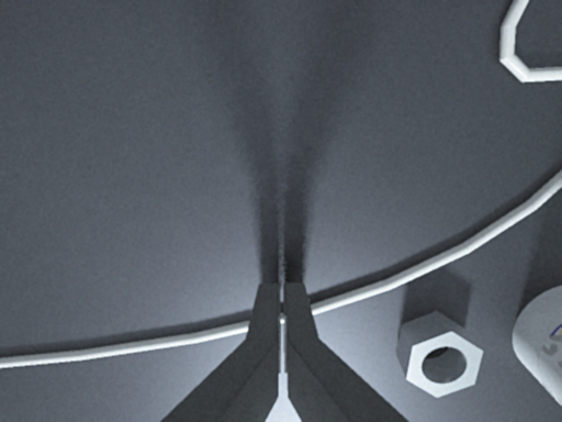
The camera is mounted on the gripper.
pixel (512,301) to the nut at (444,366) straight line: 3.7 centimetres.
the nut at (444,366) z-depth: 13.4 centimetres.
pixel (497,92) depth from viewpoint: 11.1 centimetres.
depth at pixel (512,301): 13.1 centimetres.
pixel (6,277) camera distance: 13.7 centimetres.
